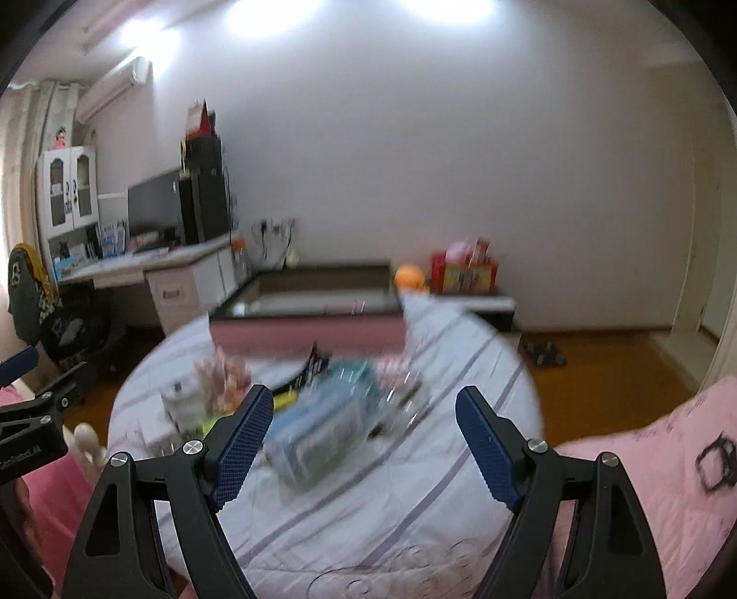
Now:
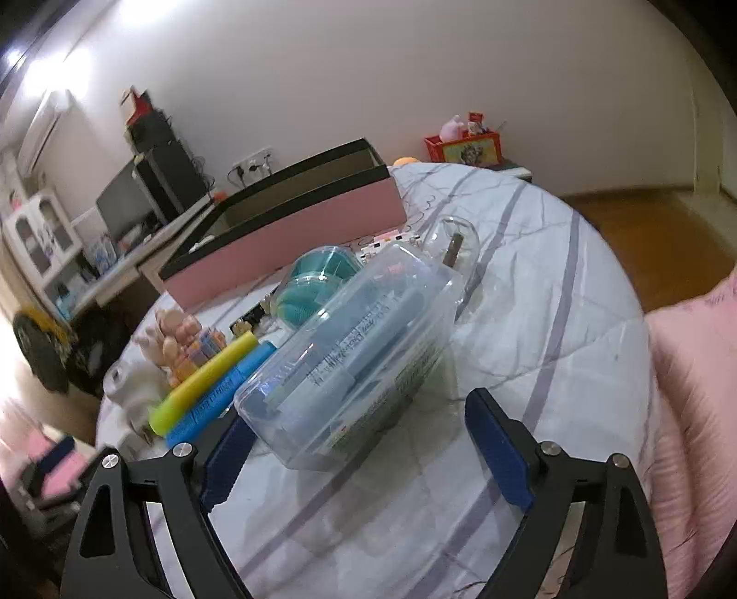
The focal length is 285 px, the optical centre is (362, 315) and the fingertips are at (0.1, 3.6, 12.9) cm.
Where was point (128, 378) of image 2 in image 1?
[191, 394]
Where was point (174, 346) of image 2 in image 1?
[235, 386]
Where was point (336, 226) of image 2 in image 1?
[358, 338]
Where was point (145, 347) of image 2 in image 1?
[200, 373]
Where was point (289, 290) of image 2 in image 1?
[336, 382]
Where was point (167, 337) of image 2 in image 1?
[229, 376]
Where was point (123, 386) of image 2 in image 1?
[185, 397]
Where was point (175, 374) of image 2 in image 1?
[230, 404]
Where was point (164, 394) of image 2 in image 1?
[210, 412]
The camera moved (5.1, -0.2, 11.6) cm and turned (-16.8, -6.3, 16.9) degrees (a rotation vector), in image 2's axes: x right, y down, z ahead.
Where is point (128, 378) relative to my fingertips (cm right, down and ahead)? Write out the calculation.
In image 1: (191, 394)
Lens distortion: too large to triangulate
Depth by eye ~ 15.4 cm
Right of the camera ~ -17.4 cm
Down from the camera ~ 4.7 cm
From the fingertips = (right, down, depth) - fingertips = (-17.4, 4.7, 15.4) - (0.1, 3.6, 12.9) = (-17.5, 1.1, 2.5) cm
Between the fingers? no
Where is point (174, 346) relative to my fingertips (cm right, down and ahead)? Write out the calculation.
In image 1: (235, 386)
Lens distortion: too large to triangulate
Depth by eye ~ 17.1 cm
Right of the camera ~ -13.5 cm
Down from the camera ~ 2.2 cm
From the fingertips = (right, down, depth) - fingertips = (-13.5, 2.2, 17.1) - (0.1, 3.6, 12.9) = (-13.6, -1.4, 4.2) cm
Between the fingers? no
